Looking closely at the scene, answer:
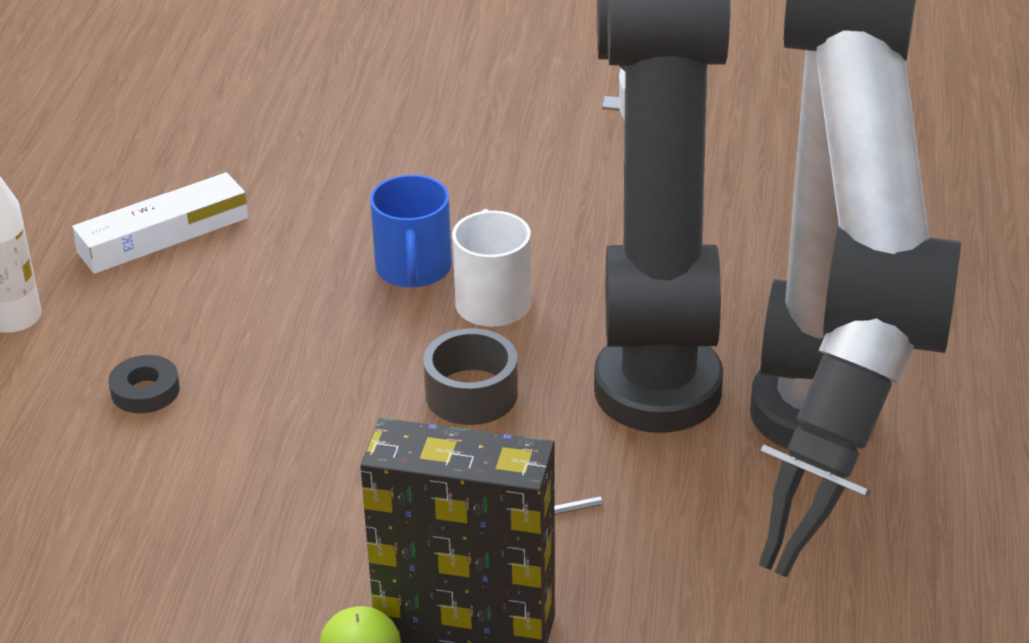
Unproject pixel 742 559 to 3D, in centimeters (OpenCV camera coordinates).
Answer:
(20.9, 21.8, 181.2)

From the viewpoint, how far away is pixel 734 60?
249.4cm

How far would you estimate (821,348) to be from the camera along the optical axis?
5.350 ft

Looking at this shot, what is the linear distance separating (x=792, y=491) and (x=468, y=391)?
41.1cm

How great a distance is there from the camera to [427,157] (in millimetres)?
2333

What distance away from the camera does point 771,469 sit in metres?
1.91

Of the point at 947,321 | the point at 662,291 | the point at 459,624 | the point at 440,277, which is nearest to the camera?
the point at 947,321

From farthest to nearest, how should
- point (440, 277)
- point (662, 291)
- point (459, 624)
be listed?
point (440, 277) → point (662, 291) → point (459, 624)

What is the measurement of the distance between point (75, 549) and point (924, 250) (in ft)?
2.70

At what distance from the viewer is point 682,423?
1940 millimetres

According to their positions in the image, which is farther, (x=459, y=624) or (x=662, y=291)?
(x=662, y=291)

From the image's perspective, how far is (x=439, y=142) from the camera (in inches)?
92.85

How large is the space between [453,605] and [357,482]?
0.25 m

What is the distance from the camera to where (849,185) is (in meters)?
1.61

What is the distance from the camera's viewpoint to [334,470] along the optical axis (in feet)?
6.28

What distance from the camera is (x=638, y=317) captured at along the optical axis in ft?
6.15

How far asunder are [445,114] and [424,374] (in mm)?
526

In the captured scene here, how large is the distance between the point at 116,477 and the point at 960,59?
1.21 metres

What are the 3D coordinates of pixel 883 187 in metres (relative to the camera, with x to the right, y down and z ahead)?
(0.298, -0.108, 1.597)

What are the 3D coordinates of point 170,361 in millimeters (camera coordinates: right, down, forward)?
(-352, 41, 2017)

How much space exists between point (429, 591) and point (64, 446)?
46.6 centimetres

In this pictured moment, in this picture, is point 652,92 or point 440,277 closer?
point 652,92
